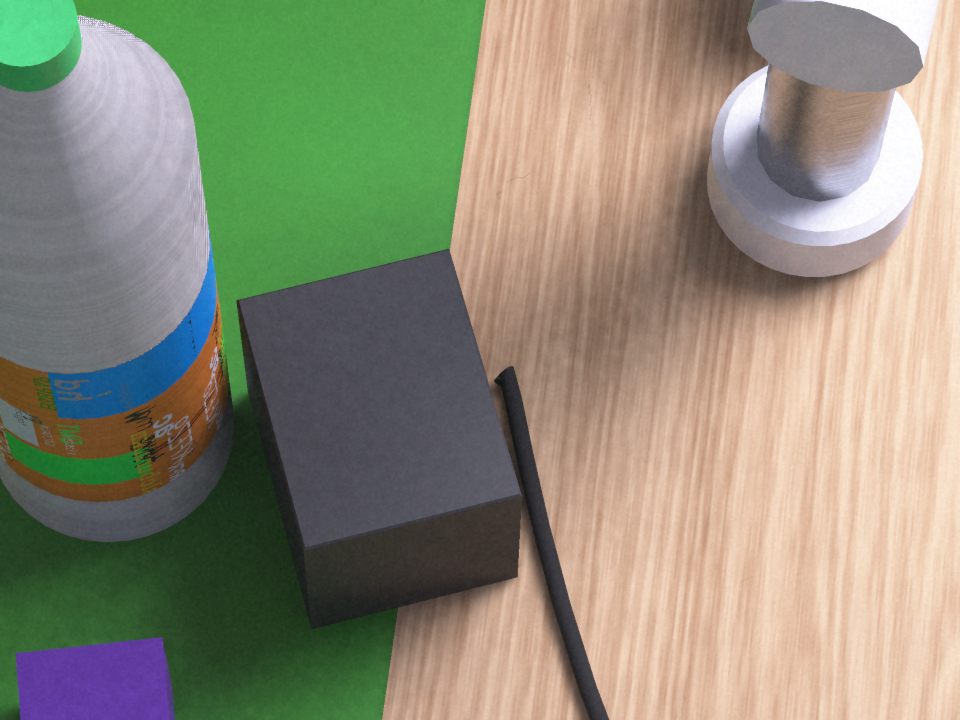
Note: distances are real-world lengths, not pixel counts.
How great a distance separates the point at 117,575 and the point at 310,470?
0.359ft

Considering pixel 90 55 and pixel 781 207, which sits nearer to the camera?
pixel 90 55

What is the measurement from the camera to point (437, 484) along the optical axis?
127.3cm

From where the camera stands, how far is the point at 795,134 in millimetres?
1327

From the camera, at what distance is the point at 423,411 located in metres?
1.28

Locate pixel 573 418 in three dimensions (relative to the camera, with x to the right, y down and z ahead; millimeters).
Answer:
(34, 21, 1371)

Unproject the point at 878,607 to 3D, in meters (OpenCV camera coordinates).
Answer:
(0.141, 0.088, 1.344)

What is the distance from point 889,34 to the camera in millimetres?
1223

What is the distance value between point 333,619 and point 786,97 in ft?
0.79

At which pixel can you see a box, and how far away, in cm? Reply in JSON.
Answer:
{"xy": [381, 438], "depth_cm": 127.9}

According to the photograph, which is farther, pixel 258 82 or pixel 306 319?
pixel 258 82

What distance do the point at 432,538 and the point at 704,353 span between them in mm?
150

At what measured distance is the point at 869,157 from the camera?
53.13 inches

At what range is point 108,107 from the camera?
111.5 centimetres

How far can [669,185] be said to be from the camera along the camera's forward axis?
1.41 meters

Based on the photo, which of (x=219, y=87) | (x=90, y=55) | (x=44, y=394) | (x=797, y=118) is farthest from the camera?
(x=219, y=87)

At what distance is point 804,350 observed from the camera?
1.38 metres

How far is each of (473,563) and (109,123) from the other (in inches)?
10.61
